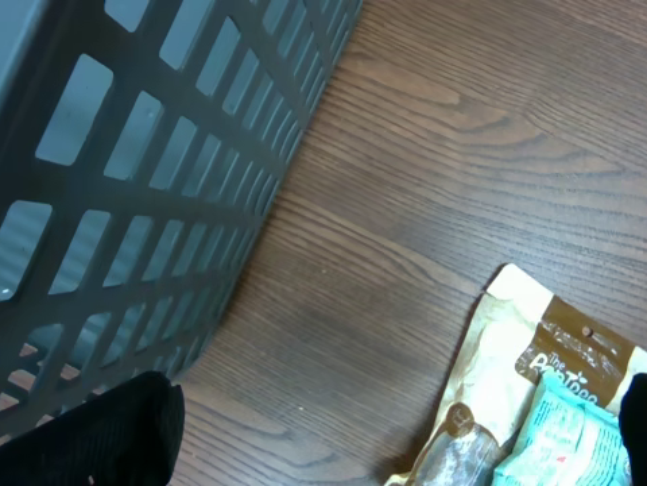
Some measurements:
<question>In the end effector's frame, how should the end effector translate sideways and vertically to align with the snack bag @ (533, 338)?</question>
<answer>10.4 cm to the right, 12.5 cm down.</answer>
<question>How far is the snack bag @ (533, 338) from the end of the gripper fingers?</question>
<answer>24.2 cm.</answer>
